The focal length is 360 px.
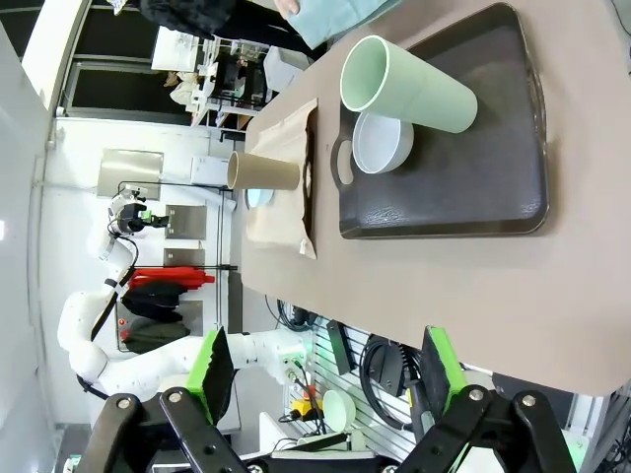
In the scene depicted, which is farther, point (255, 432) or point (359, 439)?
point (255, 432)

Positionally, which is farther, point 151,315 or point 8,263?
point 151,315

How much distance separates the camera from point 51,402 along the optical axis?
331.1 cm

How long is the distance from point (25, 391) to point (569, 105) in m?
4.43

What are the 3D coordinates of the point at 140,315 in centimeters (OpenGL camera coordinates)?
(-215.0, -83.2, -394.5)

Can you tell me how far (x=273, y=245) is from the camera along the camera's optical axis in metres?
0.97

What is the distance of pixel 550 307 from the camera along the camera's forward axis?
0.32 meters

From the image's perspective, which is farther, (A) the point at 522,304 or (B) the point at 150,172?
(B) the point at 150,172

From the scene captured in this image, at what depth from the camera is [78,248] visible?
3552 millimetres

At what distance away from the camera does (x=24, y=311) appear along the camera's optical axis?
288.0 cm

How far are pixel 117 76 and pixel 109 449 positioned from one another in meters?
4.94

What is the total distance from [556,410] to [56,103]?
498.5cm

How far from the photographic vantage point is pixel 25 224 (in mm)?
2924

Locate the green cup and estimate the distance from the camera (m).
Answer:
[409, 89], 0.331 m

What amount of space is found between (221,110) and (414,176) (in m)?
3.05

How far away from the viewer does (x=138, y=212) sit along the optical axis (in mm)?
1024

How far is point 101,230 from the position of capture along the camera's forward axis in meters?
1.01

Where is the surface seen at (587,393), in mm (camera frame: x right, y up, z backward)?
(277, -150, -268)
